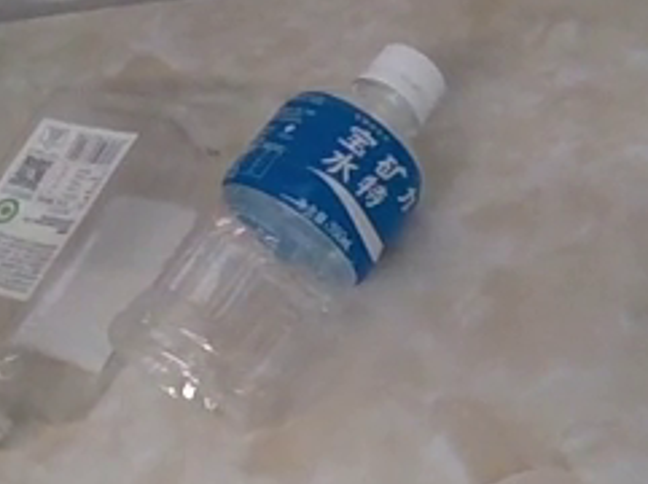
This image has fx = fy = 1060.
A vertical line starts at the photo's centre and slides sideways. To reach a side edge without ever crossing the white-labelled bottle at pixel [82, 216], which way should it slide, right or left? Answer: right
For a vector drawn from the white-labelled bottle at pixel [82, 216] to the blue-labelled bottle at pixel [321, 192] in image coordinates, does its horizontal component point right or left? Answer: right
